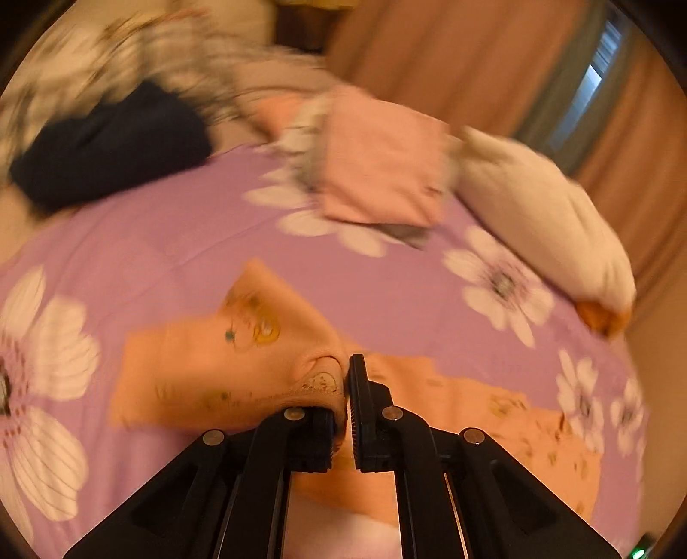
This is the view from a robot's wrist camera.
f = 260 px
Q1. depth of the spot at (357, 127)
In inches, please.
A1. 13.9 in from the camera.

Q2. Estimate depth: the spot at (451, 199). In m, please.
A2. Estimated at 0.466 m.

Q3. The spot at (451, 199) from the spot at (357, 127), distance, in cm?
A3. It's about 23.2 cm.

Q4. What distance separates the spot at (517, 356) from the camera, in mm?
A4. The depth is 322 mm.

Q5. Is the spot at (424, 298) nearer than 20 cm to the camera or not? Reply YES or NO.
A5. NO

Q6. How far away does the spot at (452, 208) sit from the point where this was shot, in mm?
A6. It's 457 mm away.

